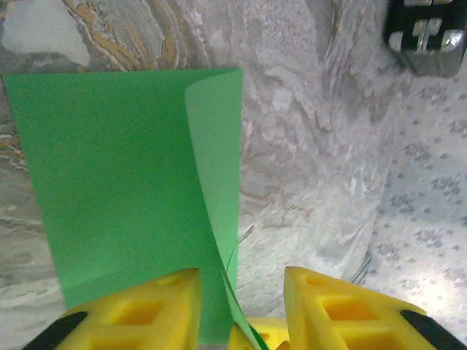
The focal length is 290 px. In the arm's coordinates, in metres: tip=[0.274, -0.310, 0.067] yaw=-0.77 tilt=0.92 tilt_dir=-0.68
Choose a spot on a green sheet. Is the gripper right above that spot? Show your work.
Green sheet: pixel (132, 152)
Where the gripper would land: (156, 236)
Offset right in the picture: about -0.005 m
Offset up in the picture: about 0.038 m
Picture right, in the arm's axes = (cos(yaw), sin(yaw)) = (cos(-0.77), sin(-0.77)) = (0.718, -0.696)
Picture up, in the arm's axes = (-sin(yaw), cos(yaw)) = (0.696, 0.718)
Move = offset right * picture right + offset up * picture up = -0.005 * (0.718, -0.696) + 0.038 * (0.696, 0.718) = (0.023, 0.031) m
Goal = tip + move = (0.274, -0.310) + (0.023, 0.031) = (0.297, -0.279) m
Length of the move = sqrt(0.023^2 + 0.031^2) = 0.039 m
Lined up (within 0.02 m)? 0.039 >= 0.02, so no
